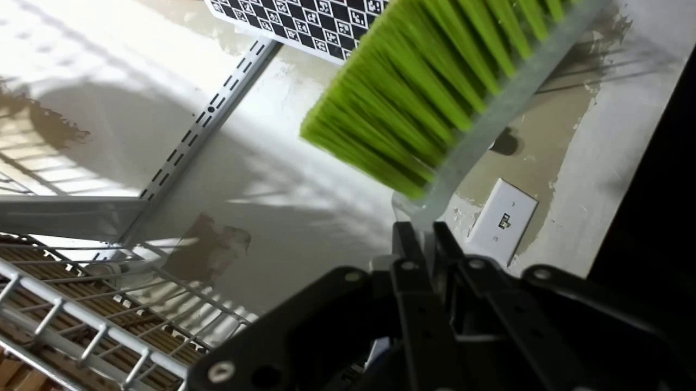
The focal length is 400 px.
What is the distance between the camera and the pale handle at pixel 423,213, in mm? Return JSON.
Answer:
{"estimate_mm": 173}
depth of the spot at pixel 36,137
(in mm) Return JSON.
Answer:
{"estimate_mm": 530}
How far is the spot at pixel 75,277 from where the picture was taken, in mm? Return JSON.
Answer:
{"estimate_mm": 344}
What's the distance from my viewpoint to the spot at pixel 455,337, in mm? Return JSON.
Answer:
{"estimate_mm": 88}
